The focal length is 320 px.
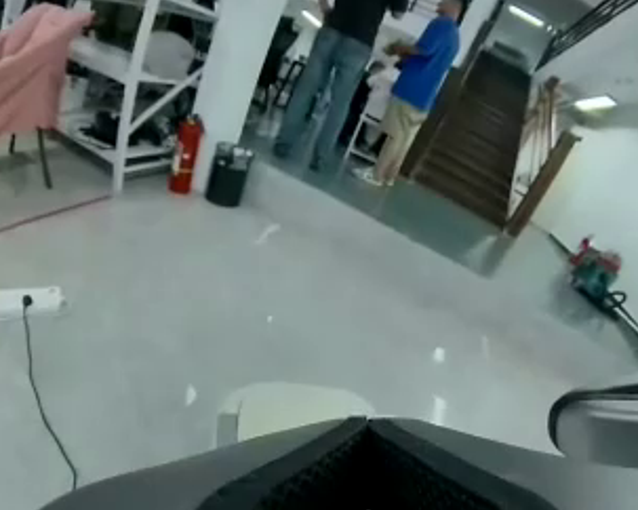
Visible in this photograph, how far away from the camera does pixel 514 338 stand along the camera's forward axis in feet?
5.422

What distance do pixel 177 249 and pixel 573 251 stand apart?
4.561m

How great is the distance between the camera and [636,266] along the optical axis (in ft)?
7.395

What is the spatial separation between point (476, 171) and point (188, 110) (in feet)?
10.238

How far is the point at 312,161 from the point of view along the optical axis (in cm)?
214.1

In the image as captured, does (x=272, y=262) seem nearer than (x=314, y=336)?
No

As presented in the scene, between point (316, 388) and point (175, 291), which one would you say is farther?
point (175, 291)

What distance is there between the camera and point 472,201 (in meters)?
3.185

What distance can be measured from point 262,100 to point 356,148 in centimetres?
134.9

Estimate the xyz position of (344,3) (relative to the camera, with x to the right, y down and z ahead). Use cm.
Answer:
(11.1, -151.2, 162.8)

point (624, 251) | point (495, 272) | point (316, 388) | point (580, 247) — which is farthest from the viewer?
point (580, 247)

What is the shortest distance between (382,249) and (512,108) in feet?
15.252

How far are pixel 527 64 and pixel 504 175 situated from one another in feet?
14.191

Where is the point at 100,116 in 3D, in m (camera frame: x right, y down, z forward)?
(-1.220, -0.756, 1.543)

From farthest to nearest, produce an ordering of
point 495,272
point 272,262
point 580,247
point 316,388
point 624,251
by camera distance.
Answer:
point 580,247 > point 624,251 > point 495,272 > point 272,262 > point 316,388

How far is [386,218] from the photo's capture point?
1.835 m

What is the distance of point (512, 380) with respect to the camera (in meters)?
1.351

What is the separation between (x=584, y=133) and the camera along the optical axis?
14.087 feet

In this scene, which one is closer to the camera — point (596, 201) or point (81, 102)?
point (81, 102)

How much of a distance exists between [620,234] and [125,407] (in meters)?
4.382

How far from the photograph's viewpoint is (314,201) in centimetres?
181.8

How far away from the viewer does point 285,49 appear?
3.180 m

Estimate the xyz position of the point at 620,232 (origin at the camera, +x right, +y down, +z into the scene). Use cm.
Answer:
(338.0, -28.2, 267.1)
